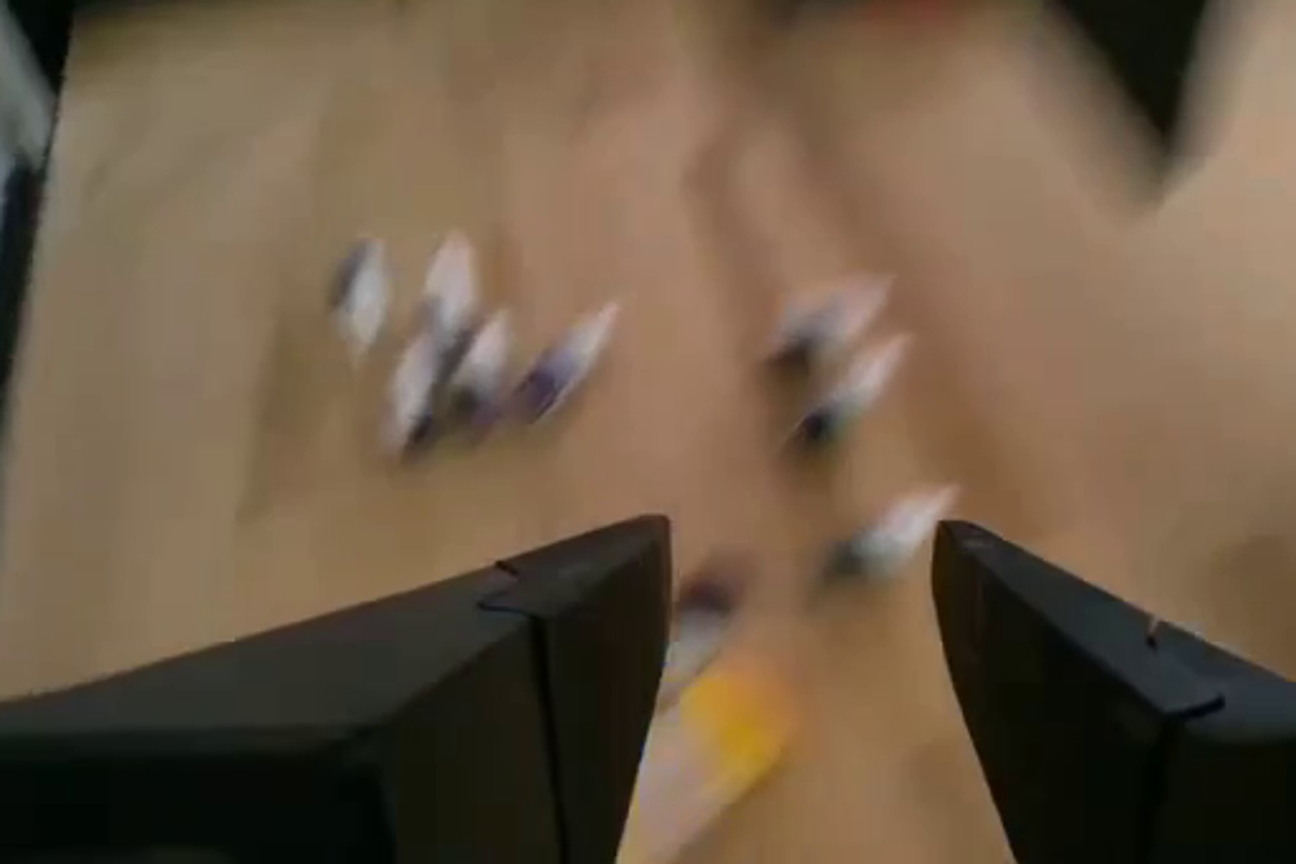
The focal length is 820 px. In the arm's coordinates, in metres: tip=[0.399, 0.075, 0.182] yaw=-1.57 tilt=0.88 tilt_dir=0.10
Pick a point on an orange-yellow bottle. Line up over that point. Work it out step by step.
Orange-yellow bottle: pixel (708, 728)
Going straight down, the gripper lands at: (840, 745)
Offset right in the picture ~ -0.039 m
Offset up in the picture ~ 0.001 m
Picture right, in the arm's axes = (cos(yaw), sin(yaw)) = (cos(-1.57), sin(-1.57)) = (0.001, -1.000)
Picture up, in the arm's axes = (-sin(yaw), cos(yaw)) = (1.000, 0.001)
Move = offset right * picture right + offset up * picture up = -0.039 * (0.001, -1.000) + 0.001 * (1.000, 0.001) = (0.001, 0.039) m
Target = tip + move = (0.399, 0.075) + (0.001, 0.039) = (0.400, 0.114) m
Length of the move = sqrt(0.001**2 + 0.039**2) = 0.039 m
Already lined up (within 0.02 m)? 0.039 >= 0.02, so no
